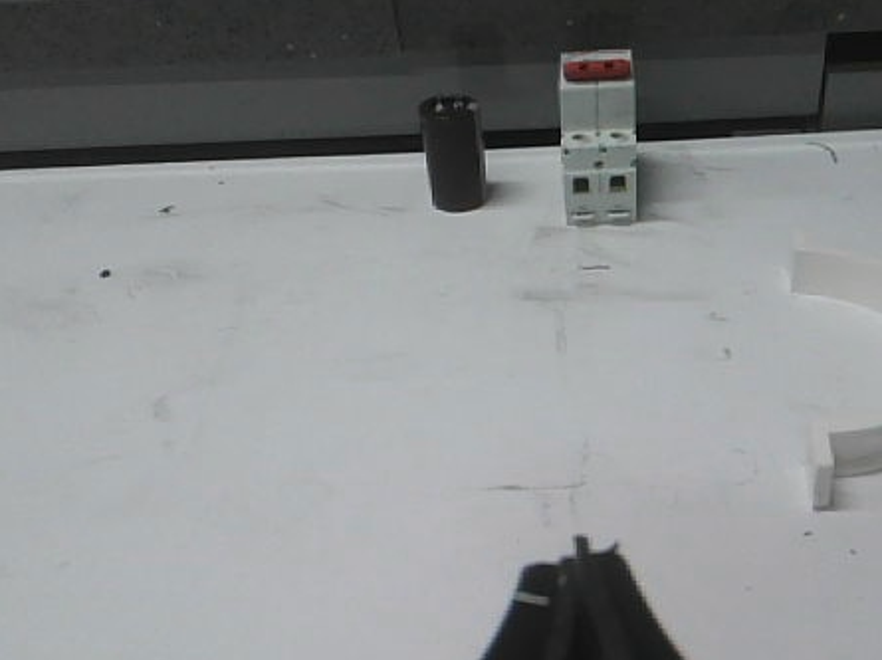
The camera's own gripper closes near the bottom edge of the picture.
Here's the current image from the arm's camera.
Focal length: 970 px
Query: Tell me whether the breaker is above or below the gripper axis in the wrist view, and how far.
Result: 0.038 m up relative to the gripper axis.
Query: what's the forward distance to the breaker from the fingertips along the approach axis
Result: 0.373 m from the fingertips.
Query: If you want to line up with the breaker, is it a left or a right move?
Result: Right!
